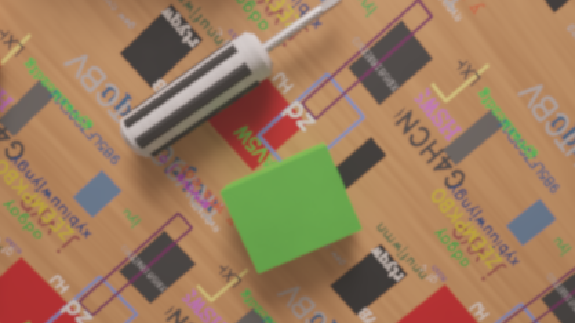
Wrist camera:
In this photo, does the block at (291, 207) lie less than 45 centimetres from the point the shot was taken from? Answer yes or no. Yes
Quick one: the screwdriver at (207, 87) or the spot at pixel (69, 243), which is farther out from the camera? The spot at pixel (69, 243)
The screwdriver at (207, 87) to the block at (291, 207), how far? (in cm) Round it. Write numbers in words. Seven centimetres
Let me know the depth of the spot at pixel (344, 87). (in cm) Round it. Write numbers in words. Twenty-two centimetres
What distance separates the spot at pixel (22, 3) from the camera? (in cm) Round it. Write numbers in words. Twenty-two centimetres
